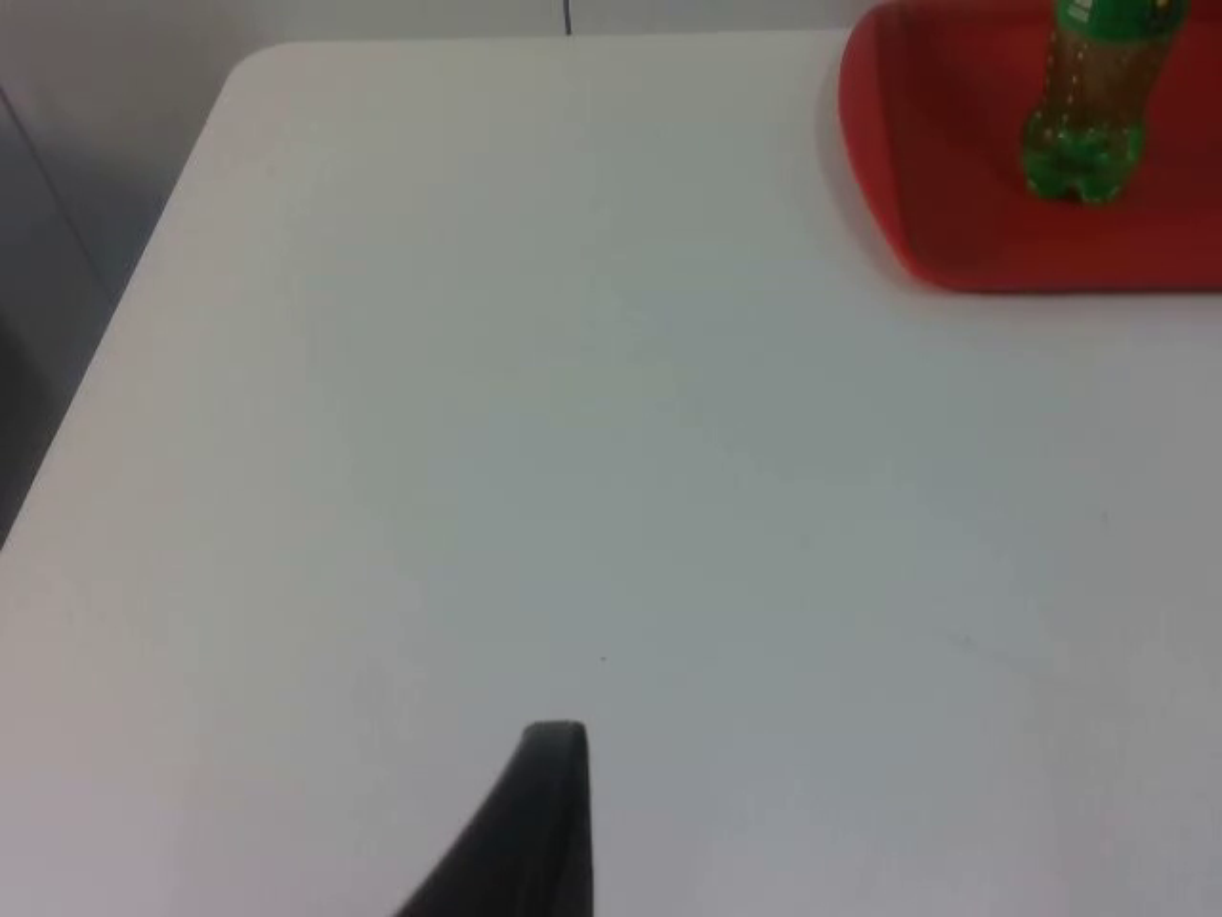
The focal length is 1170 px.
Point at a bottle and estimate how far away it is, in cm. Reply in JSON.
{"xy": [1093, 115], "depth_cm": 57.4}
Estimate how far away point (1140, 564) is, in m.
0.469
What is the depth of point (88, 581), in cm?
49.1
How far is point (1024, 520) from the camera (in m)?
0.486
